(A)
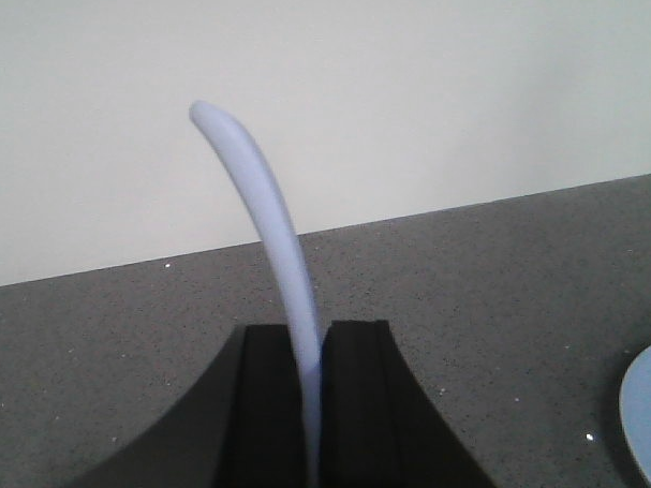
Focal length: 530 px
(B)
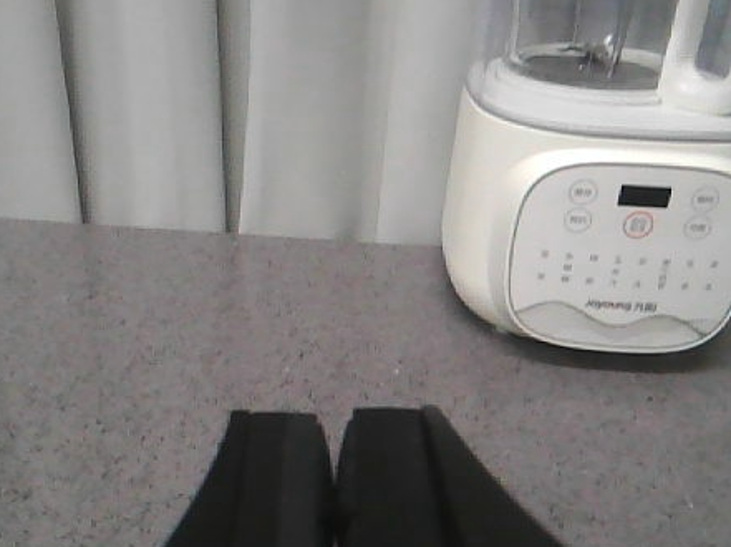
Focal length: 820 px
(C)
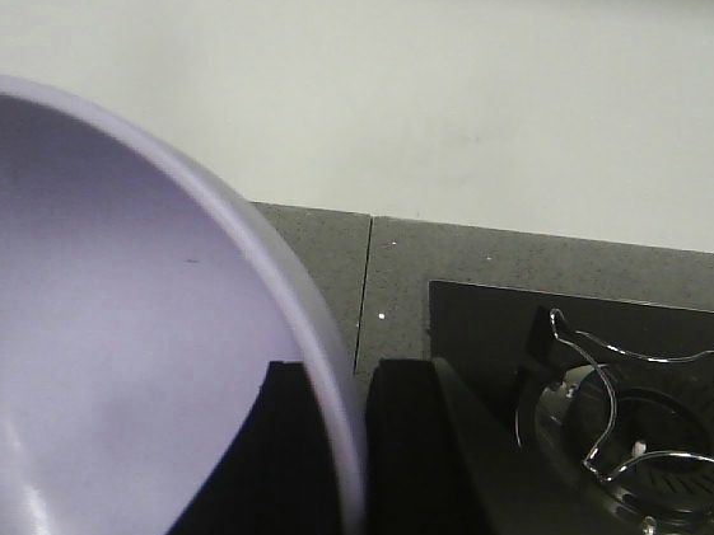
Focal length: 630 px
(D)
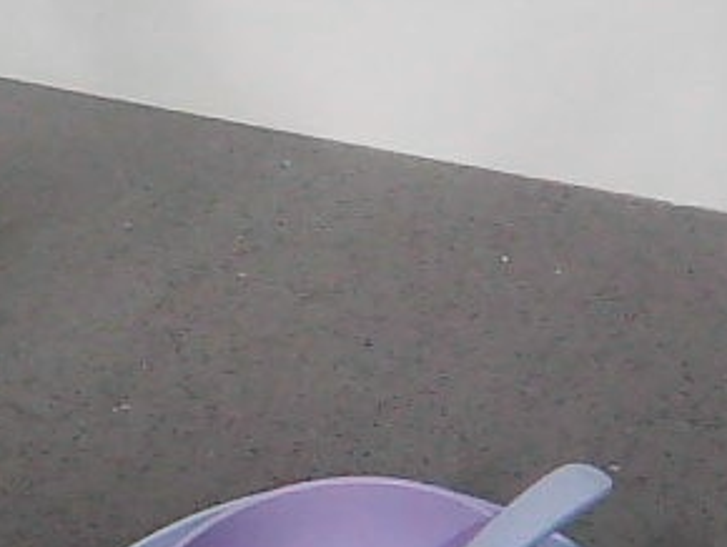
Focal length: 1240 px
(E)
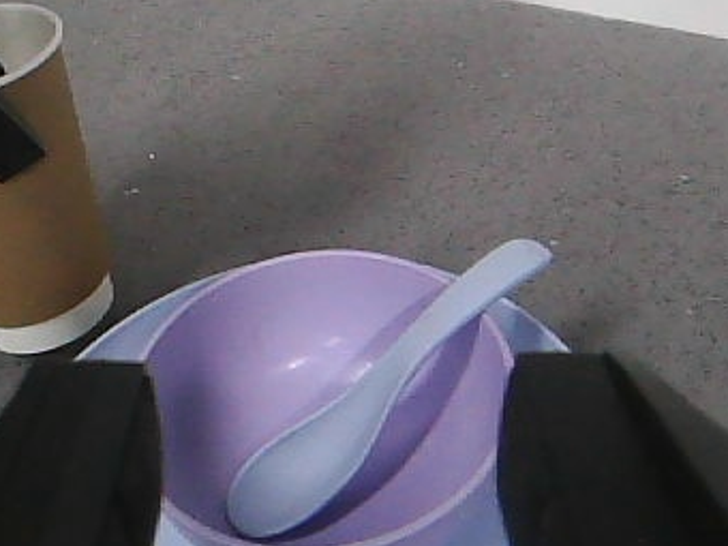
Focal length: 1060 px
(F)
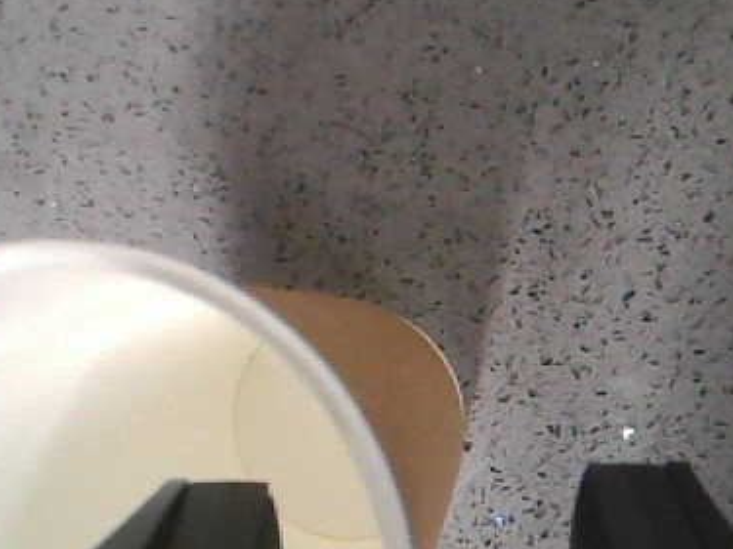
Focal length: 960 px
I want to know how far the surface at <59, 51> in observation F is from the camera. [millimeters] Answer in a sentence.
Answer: Relative to the camera, the surface at <59, 51> in observation F sits at a depth of 264 mm.
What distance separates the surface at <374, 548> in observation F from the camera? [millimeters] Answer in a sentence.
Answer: Along the camera's viewing axis, the surface at <374, 548> in observation F is 228 mm out.
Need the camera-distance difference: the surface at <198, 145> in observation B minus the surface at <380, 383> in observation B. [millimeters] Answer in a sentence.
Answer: How much farther the surface at <198, 145> in observation B is than the surface at <380, 383> in observation B from the camera: 155 mm.
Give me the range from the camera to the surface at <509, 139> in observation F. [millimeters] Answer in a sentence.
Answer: The estimated depth of the surface at <509, 139> in observation F from the camera is 234 mm.
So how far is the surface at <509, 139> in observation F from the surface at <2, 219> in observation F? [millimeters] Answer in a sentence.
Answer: A string stretched from the surface at <509, 139> in observation F to the surface at <2, 219> in observation F would measure 138 mm.
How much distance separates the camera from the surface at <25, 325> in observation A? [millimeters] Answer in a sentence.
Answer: The range from the camera to the surface at <25, 325> in observation A is 578 mm.
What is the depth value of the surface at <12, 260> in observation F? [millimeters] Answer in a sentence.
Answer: From the look of it, the surface at <12, 260> in observation F is 127 mm from the camera.
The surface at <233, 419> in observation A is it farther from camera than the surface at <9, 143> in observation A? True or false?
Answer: false
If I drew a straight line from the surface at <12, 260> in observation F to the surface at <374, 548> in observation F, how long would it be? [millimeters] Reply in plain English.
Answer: Straight-line distance, the surface at <12, 260> in observation F to the surface at <374, 548> in observation F: 129 mm.
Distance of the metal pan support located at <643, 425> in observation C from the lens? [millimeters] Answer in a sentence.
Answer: Measured from the camera, the metal pan support located at <643, 425> in observation C is 448 mm away.
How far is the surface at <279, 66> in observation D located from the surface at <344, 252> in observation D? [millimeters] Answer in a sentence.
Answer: Between the surface at <279, 66> in observation D and the surface at <344, 252> in observation D, the distance is 178 mm.
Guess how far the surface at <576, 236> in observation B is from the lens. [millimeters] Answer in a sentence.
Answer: The distance from the camera to the surface at <576, 236> in observation B comes out to 520 mm.
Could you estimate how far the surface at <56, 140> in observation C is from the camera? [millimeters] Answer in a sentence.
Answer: The camera sees the surface at <56, 140> in observation C at a depth of 124 mm.
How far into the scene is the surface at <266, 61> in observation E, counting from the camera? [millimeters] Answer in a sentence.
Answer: Measured from the camera, the surface at <266, 61> in observation E is 657 mm away.
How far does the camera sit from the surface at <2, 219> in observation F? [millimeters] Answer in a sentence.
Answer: Along the camera's viewing axis, the surface at <2, 219> in observation F is 267 mm out.
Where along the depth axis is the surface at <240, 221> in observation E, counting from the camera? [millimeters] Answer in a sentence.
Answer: The surface at <240, 221> in observation E has a depth from the camera of 540 mm.
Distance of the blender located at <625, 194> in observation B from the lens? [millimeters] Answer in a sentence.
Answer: Along the camera's viewing axis, the blender located at <625, 194> in observation B is 507 mm out.
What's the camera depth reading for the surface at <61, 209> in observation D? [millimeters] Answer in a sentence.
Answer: In camera coordinates, the surface at <61, 209> in observation D has a depth of 743 mm.
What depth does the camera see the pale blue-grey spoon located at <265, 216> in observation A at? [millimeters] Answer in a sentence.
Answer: The z-distance from the camera to the pale blue-grey spoon located at <265, 216> in observation A is 92 mm.
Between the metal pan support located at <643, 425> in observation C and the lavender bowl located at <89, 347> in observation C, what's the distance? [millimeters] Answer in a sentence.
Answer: In the real scene, the metal pan support located at <643, 425> in observation C and the lavender bowl located at <89, 347> in observation C are separated by 399 mm, point to point.
